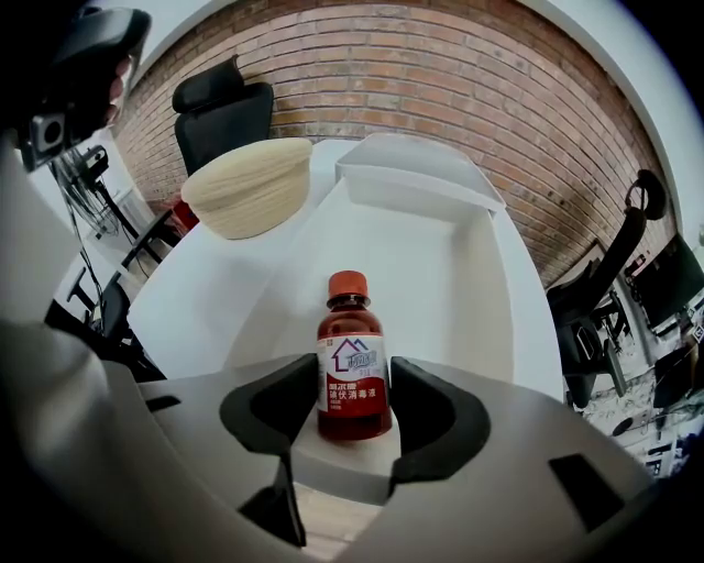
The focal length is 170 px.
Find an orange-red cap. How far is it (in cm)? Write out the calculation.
Position in the image: (348, 285)
Opposite edges: (329, 285), (366, 283)
Apparent span = √((366 − 329)² + (285 − 283)²) = 37 px
True span ≈ 2.5 cm
Distance from the camera = focal length × true span / apparent span = 170 × 2.5 / 37 = 11.5 cm
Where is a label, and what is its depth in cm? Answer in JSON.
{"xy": [350, 360], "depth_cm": 8.6}
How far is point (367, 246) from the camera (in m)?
0.185
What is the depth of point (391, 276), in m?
0.165
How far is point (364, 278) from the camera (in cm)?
11.2
